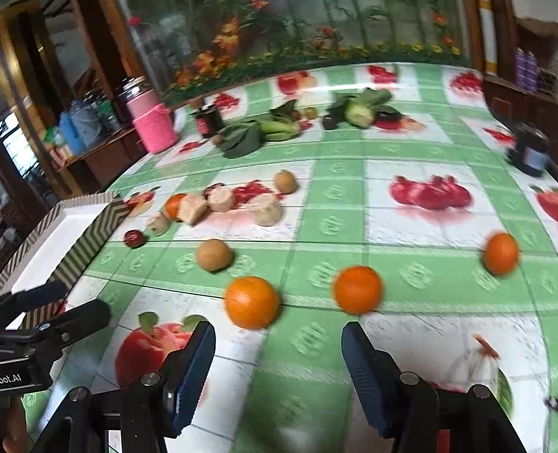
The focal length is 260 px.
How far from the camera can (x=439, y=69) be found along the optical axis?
1.342ft

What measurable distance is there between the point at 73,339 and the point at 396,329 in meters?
0.19

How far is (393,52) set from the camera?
99.6 centimetres

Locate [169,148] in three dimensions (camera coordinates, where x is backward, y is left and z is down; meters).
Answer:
(-0.555, 0.252, -0.188)

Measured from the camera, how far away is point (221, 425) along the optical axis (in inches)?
4.51

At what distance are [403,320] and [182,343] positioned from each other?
150 mm

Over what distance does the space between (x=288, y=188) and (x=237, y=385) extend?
190 mm

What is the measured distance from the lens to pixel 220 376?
0.458 feet

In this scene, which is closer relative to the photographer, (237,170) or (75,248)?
(75,248)

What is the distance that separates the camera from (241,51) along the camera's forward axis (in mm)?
1150

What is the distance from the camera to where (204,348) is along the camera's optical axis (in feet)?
0.30

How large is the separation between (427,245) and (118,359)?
0.861ft

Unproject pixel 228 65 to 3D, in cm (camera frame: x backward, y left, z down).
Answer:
(-118.3, 25.5, -86.8)

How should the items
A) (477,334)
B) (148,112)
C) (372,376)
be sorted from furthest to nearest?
(148,112)
(477,334)
(372,376)

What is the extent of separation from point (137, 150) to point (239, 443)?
1658mm

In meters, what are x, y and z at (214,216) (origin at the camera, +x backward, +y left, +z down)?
(-0.277, 0.070, -0.012)

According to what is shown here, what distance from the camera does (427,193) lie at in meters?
0.23

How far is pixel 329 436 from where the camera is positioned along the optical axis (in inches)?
3.94

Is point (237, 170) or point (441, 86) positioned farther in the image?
point (441, 86)

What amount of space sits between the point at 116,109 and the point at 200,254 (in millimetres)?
1625

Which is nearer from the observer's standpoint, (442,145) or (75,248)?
(75,248)

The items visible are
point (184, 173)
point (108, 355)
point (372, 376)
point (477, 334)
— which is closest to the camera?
point (372, 376)

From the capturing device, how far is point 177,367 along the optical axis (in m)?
0.07
